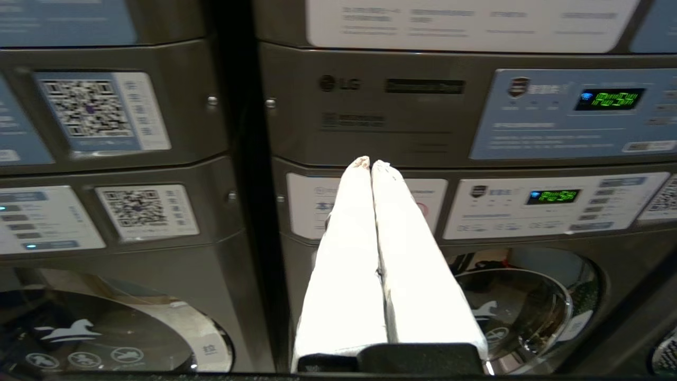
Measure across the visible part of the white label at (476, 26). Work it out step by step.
Physical span ≈ 28.7 cm
Endpoints: (308, 26), (625, 26)
Span in the image = 625 - 308 = 317 px
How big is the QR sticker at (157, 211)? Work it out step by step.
Physical span ≈ 10.0 cm
Endpoints: (108, 213), (191, 210)
Span in the image = √((191 - 108)² + (213 - 210)²) = 83 px
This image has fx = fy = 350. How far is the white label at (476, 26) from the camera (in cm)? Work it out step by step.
Depth = focal length × physical span / span in the image = 350 × 28.7 / 317 = 31.7 cm
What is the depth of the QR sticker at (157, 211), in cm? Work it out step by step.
Depth = focal length × physical span / span in the image = 350 × 10.0 / 83 = 42.2 cm
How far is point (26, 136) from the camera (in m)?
0.345
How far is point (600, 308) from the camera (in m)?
0.684
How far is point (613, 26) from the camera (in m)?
0.314
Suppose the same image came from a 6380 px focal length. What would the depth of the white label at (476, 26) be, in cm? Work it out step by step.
Depth = focal length × physical span / span in the image = 6380 × 28.7 / 317 = 577.6 cm
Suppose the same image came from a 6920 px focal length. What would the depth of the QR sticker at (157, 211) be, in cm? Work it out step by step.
Depth = focal length × physical span / span in the image = 6920 × 10.0 / 83 = 833.7 cm
